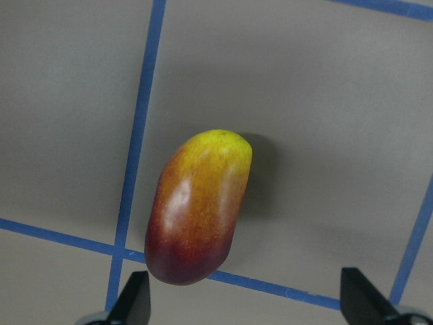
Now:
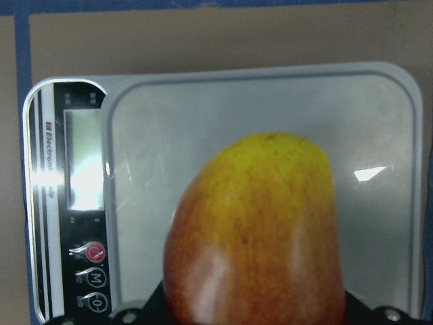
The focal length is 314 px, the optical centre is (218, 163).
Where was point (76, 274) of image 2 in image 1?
out of view
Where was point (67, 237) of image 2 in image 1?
out of view
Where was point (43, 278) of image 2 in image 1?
out of view
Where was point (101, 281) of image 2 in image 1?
out of view
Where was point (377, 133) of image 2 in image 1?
out of view
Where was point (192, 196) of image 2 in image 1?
moved
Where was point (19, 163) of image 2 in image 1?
out of view
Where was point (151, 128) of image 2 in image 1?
out of view
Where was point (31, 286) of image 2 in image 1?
out of view
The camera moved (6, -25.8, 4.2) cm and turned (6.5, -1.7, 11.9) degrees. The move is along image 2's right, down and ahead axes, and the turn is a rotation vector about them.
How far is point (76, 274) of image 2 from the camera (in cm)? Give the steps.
Same point in image 1: out of view, so can't triangulate
Depth by eye ≈ 17.5 cm
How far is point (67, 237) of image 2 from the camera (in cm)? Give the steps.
Same point in image 1: out of view, so can't triangulate
Depth by eye ≈ 17.4 cm
